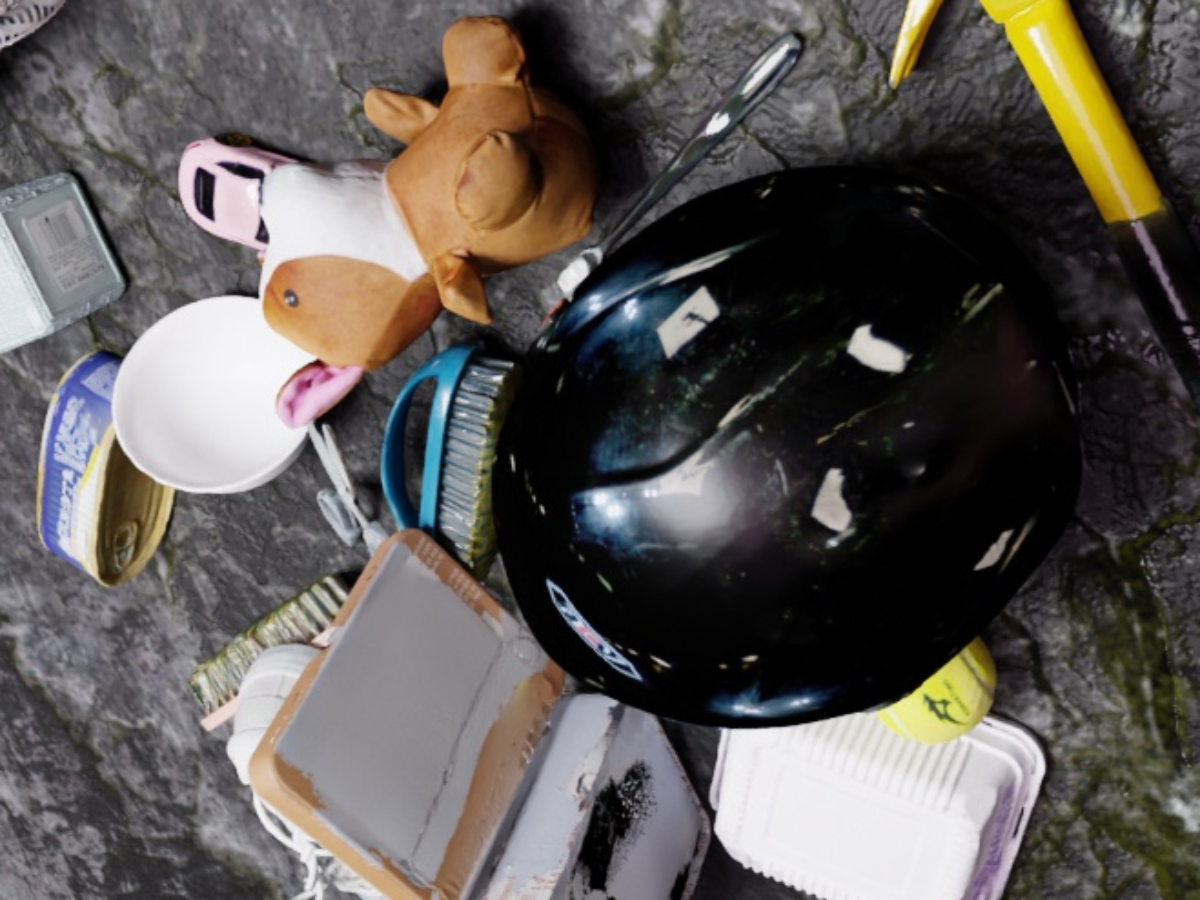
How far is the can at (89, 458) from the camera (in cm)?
101.0
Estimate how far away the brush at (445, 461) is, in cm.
91.0
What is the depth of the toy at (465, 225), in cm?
80.5
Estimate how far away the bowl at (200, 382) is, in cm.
94.6
